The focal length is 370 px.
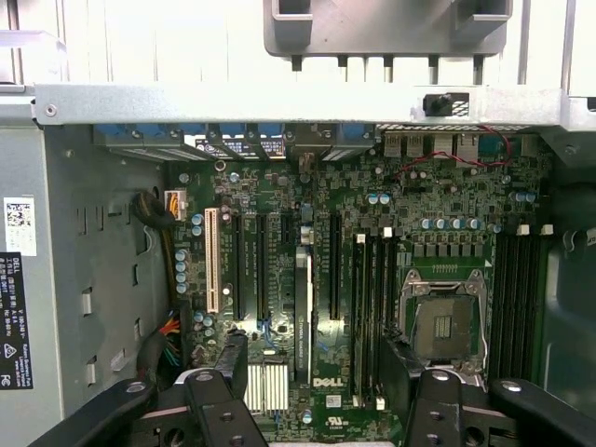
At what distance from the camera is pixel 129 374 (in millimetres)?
240

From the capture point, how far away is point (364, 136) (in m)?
0.195

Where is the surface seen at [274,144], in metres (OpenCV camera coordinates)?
(-0.013, -0.046, 0.205)

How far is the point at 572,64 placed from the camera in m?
0.318

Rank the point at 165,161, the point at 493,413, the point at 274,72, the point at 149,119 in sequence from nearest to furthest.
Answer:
the point at 493,413 < the point at 149,119 < the point at 165,161 < the point at 274,72

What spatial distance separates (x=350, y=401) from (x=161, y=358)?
167 mm

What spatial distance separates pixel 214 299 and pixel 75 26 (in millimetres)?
263

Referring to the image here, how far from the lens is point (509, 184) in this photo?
1.014ft

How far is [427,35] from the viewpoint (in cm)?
31.1

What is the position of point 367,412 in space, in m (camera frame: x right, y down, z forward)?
(0.063, 0.165, 0.327)

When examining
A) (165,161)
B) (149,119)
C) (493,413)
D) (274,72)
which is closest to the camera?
(493,413)

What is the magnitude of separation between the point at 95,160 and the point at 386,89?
0.155 metres

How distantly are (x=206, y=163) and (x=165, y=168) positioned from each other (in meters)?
0.033

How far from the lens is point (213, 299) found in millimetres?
302

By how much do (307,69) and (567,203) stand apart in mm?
241

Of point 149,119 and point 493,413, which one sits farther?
point 149,119

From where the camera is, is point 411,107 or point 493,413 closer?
point 493,413

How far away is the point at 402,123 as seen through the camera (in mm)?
158

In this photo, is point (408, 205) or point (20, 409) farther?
point (408, 205)

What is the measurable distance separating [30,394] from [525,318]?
1.176ft

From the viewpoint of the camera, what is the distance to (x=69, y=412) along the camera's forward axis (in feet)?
0.577

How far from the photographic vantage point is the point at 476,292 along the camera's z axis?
31.4 cm

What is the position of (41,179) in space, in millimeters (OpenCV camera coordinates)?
(-111, -21, 158)
